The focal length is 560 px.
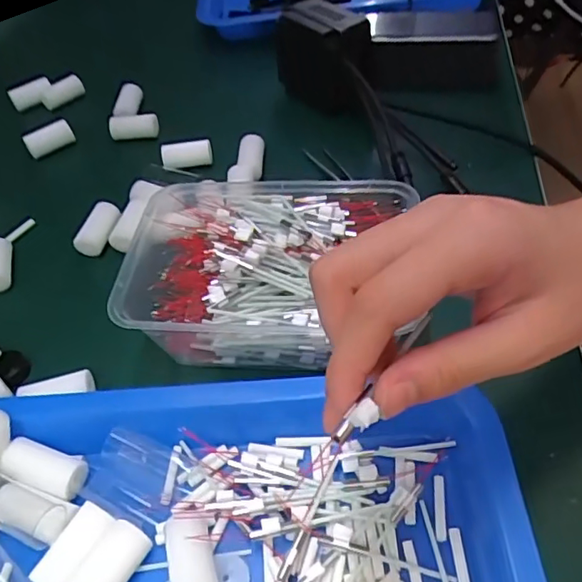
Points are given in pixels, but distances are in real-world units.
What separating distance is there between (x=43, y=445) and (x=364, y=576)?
178 millimetres

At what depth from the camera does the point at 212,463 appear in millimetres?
295

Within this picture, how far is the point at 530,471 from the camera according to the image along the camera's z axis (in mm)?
286

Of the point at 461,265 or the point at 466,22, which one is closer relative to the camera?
the point at 461,265

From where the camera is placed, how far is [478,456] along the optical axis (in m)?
0.269

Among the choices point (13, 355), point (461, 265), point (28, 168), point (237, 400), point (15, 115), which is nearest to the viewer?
point (461, 265)

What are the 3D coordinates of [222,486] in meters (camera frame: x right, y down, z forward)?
(-0.035, 0.100, 0.288)

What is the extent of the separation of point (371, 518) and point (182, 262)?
18.1cm

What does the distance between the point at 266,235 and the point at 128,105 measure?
261 millimetres

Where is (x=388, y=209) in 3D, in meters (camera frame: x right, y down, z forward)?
(0.061, -0.051, 0.348)

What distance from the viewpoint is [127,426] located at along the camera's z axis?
0.297 metres

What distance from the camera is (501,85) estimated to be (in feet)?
1.748

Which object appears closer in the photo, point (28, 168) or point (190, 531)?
point (190, 531)

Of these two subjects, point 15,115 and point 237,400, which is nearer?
point 237,400

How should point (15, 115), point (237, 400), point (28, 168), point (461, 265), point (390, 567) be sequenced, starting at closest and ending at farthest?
point (461, 265)
point (390, 567)
point (237, 400)
point (28, 168)
point (15, 115)

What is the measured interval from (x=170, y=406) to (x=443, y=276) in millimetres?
177

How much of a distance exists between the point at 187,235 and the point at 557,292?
0.227 metres

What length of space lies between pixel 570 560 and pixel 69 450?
0.259 m

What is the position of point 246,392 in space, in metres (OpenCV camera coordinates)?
(-0.023, 0.053, 0.294)

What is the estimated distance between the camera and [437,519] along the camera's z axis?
270mm

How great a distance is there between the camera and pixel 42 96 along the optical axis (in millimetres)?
553

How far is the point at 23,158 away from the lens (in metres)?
0.511

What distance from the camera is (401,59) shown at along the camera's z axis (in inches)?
19.87
